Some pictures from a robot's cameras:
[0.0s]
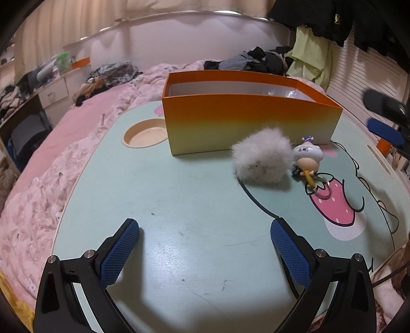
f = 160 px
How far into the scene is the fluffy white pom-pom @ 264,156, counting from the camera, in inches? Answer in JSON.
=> {"estimate_in": 4.6}
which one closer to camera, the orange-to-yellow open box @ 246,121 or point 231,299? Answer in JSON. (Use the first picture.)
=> {"estimate": "point 231,299"}
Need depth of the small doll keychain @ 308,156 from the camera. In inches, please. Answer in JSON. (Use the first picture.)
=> {"estimate_in": 4.8}
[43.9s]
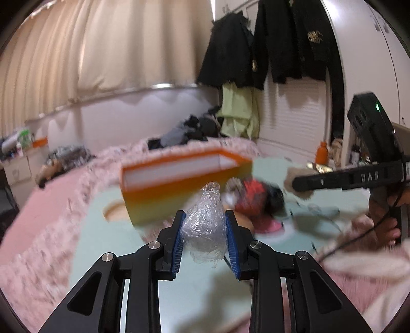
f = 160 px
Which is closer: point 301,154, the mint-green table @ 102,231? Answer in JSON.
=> {"estimate": "mint-green table @ 102,231"}
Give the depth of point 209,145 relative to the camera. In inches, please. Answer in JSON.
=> {"estimate_in": 33.8}
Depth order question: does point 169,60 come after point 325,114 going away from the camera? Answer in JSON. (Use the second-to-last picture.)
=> {"estimate": true}
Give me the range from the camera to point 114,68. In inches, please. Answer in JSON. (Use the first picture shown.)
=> {"estimate_in": 34.2}
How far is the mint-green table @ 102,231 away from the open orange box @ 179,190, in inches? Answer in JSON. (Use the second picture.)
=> {"estimate_in": 5.8}
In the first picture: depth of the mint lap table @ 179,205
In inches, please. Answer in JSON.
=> {"estimate_in": 4.9}
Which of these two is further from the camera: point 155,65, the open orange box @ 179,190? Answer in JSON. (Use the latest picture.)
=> {"estimate": "point 155,65"}
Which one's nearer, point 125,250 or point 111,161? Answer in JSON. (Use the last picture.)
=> {"estimate": "point 125,250"}
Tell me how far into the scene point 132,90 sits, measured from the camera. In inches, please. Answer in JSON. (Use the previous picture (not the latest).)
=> {"estimate_in": 26.0}
